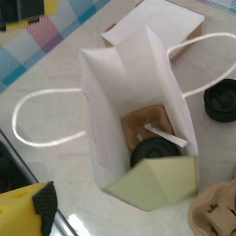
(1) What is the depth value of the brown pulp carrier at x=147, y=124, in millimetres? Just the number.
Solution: 541
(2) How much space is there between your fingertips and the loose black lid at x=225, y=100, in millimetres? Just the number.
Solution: 444
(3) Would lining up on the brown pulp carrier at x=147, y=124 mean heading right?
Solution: Yes
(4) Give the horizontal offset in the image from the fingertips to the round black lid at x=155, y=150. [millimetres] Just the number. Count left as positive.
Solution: -20
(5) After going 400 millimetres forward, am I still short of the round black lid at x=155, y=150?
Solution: No
